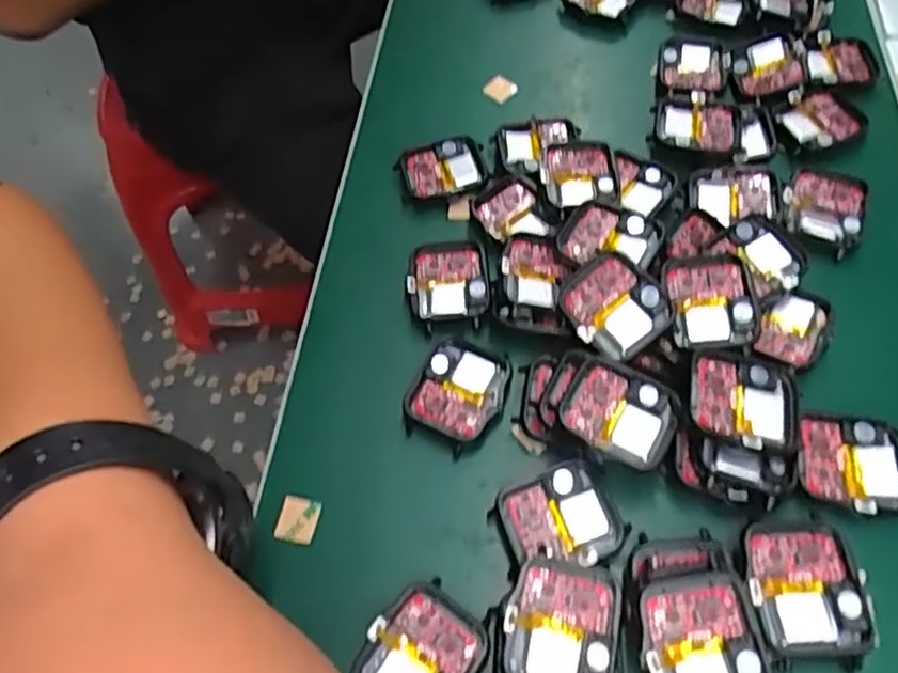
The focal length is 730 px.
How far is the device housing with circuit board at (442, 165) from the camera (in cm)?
38.1
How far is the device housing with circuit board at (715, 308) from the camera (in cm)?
30.4
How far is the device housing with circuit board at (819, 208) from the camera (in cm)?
35.2
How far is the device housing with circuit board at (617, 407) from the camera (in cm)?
28.3
